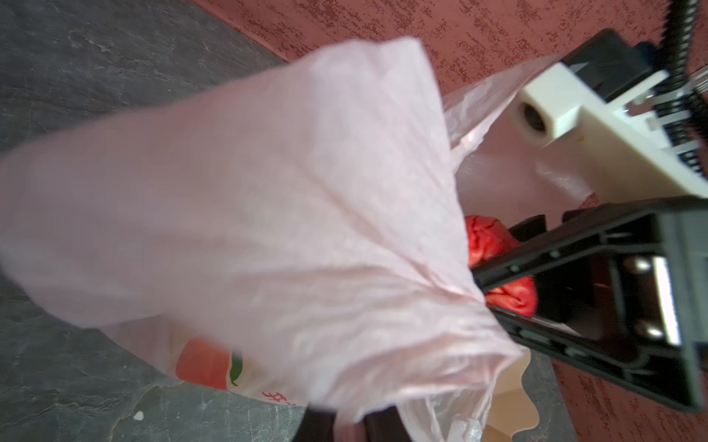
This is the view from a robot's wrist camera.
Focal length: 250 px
Camera-to-point column 575, row 126 range?
Answer: 0.128 m
Camera-to-point column 586, row 158 range?
Answer: 0.134 m
Camera-to-point column 604, row 403 range?
Answer: 0.547 m
Camera-to-point column 443, row 48 range?
Answer: 0.515 m
Camera-to-point column 173, row 403 range?
Answer: 0.215 m
